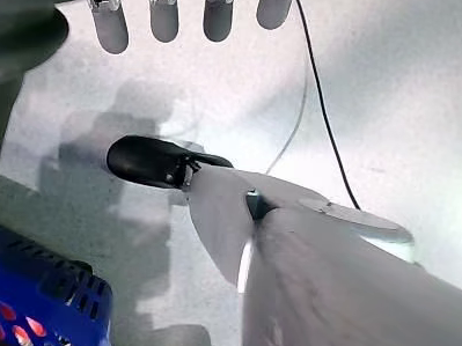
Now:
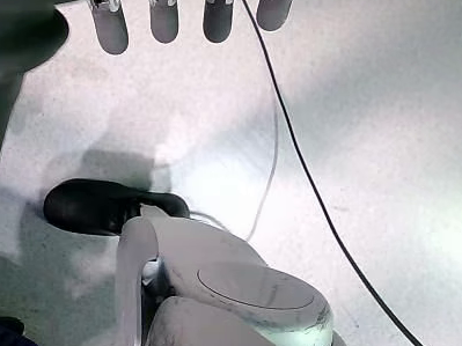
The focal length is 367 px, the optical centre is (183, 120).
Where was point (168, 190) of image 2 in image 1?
[216, 152]
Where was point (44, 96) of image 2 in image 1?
[102, 66]
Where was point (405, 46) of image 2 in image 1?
[445, 15]
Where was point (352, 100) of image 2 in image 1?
[391, 67]
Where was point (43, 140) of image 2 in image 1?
[102, 106]
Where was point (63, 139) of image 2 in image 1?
[120, 105]
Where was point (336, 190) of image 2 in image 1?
[373, 153]
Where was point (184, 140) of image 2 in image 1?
[230, 106]
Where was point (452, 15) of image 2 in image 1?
out of view
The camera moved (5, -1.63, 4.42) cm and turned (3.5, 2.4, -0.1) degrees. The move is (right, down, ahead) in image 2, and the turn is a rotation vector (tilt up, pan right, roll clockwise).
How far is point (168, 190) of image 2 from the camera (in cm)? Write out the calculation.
Match in image 1: (216, 152)
Lens distortion: small
With the camera's turn undone = (216, 152) rotated by (-3.5, -2.4, 0.1) degrees = (201, 175)
Shift in x = 201 − 168 = 33 px
Pixels from centre = 201 − 183 = 18 px
Depth = (focal length × move right − pixels from centre × move ahead) ÷ shift = (367 × 5 − 18 × 4.42) ÷ 33 = (1835 − 79.56) ÷ 33 = 1755.44 ÷ 33 = 53.2 cm
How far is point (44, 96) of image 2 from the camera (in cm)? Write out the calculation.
Match in image 1: (102, 66)
Lens distortion: small
With the camera's turn undone = (102, 66) rotated by (-3.5, -2.4, 0.1) degrees = (86, 88)
Shift in x = 86 − 44 = 42 px
Pixels from centre = 86 − 183 = -97 px
Depth = (focal length × move right − pixels from centre × move ahead) ÷ shift = (367 × 5 − (-97) × 4.42) ÷ 42 = (1835 − (-428.74)) ÷ 42 = 2263.74 ÷ 42 = 53.9 cm
